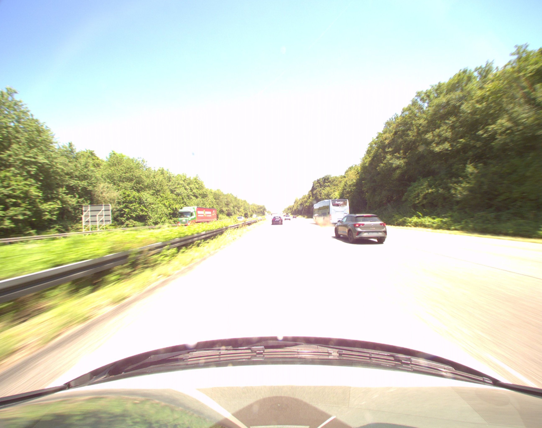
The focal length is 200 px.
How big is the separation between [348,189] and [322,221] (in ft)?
62.5

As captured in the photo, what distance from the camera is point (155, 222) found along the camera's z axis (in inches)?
1670

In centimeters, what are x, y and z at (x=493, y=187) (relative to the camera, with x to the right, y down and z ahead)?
(1727, -199, 1602)

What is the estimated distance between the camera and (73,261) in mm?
3820

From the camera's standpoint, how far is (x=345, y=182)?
52586mm

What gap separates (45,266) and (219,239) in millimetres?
9392

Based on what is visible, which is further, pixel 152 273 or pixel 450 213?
pixel 450 213

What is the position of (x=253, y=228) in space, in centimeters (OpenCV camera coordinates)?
(-250, 186, 2354)

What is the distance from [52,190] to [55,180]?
5.41 ft

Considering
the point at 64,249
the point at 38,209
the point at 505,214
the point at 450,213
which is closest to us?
the point at 64,249

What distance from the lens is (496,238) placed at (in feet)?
37.5

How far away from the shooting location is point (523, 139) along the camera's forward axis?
560 inches

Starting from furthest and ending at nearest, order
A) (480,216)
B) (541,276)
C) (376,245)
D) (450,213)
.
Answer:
(450,213)
(480,216)
(376,245)
(541,276)

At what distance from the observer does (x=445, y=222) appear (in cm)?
1865

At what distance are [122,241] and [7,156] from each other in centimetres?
3226

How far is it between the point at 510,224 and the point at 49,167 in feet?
148

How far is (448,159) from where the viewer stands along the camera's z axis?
2557 cm

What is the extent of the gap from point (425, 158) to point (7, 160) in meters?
48.9

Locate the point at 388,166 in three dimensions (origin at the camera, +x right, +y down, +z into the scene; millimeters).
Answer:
(15886, -6357, 28312)

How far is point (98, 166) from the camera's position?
4951 centimetres

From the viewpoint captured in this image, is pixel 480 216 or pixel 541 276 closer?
pixel 541 276

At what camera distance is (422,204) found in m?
23.4

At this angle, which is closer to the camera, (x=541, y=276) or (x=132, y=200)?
(x=541, y=276)
